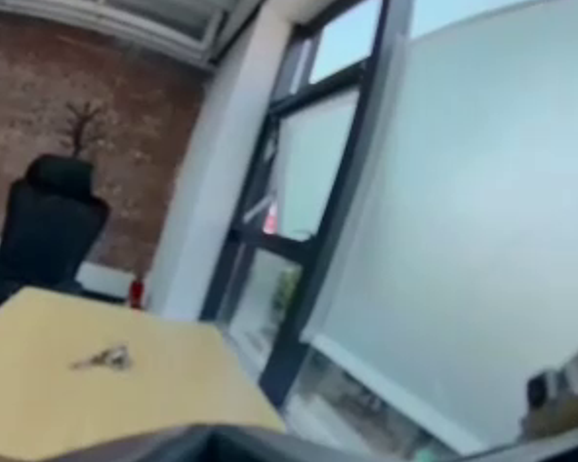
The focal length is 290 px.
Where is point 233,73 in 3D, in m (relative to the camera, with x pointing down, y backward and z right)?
(-1.171, -2.062, -0.358)

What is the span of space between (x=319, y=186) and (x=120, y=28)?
2323 mm

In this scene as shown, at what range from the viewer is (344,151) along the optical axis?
3.819ft

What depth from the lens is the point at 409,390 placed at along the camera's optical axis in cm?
76.4

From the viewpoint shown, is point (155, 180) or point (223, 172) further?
point (155, 180)

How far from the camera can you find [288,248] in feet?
4.449

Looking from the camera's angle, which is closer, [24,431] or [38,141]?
[24,431]

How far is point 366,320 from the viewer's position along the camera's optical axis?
0.982 metres

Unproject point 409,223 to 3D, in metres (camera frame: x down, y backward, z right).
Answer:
(-0.031, -0.984, 0.393)

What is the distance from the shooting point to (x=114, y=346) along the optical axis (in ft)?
1.694

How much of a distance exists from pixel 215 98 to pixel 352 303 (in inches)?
80.45

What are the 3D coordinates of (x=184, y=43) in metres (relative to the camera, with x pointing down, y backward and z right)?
(-1.684, -2.320, -0.820)

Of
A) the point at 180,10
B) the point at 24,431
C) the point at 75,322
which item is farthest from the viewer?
the point at 180,10

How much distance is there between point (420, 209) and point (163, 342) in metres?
0.869

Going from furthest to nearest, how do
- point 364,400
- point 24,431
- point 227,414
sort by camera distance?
1. point 364,400
2. point 227,414
3. point 24,431

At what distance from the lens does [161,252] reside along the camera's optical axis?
2.453 metres

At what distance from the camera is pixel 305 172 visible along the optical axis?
170.2 cm

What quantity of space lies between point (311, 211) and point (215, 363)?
3.393 ft

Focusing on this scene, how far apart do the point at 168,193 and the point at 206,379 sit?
8.338 feet

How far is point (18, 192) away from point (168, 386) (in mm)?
1245

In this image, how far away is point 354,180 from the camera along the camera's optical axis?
1.117 meters

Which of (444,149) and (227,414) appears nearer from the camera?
(227,414)

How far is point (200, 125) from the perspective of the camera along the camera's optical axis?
2.566 m
